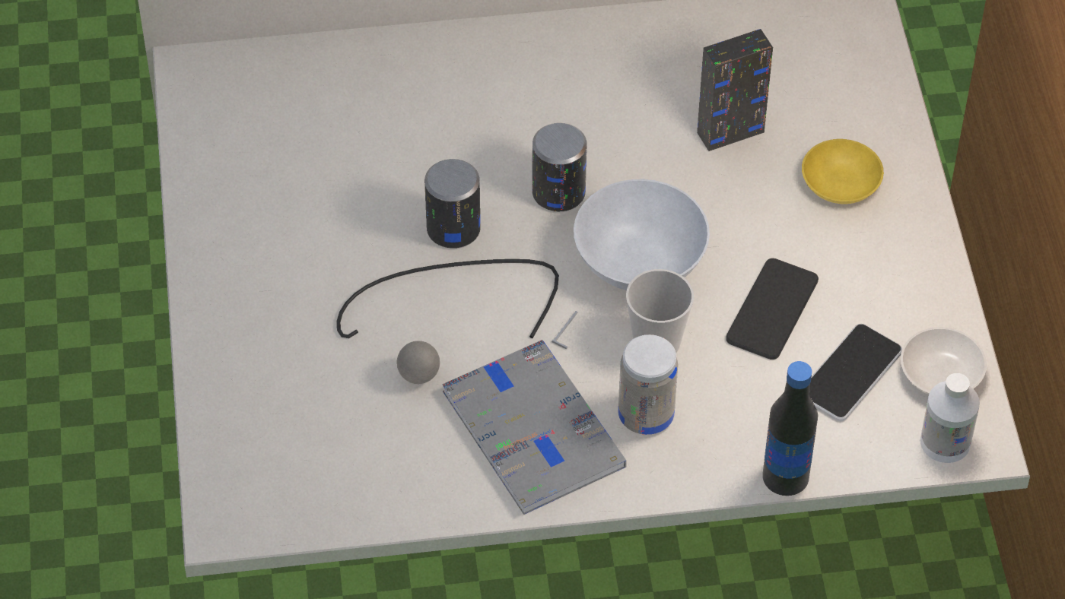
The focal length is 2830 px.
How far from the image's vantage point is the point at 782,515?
4579 millimetres

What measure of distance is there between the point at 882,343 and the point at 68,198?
178.3 cm

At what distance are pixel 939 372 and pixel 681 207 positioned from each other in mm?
419

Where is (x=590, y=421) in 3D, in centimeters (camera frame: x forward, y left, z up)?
(367.3, -7.5, -15.8)

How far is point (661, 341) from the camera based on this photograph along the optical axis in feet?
11.844

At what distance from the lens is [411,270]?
3.837 metres

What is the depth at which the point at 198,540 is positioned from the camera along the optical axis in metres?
3.580

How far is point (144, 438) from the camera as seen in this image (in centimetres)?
466.7

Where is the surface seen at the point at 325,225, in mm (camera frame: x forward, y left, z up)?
(3892, 285, 102)

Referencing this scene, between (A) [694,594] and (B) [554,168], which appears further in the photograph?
(A) [694,594]

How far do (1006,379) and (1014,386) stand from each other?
0.146 ft

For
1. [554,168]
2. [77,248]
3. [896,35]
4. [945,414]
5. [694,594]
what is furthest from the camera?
[77,248]

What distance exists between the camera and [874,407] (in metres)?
3.708

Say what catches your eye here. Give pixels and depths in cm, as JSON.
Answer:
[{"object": "book", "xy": [533, 426], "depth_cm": 366.8}, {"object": "jar", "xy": [647, 385], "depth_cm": 359.0}]

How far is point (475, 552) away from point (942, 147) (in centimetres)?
118.6

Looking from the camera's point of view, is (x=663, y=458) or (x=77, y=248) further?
(x=77, y=248)

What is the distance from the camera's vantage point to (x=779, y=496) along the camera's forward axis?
362.3 cm

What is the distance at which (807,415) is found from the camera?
137.95 inches
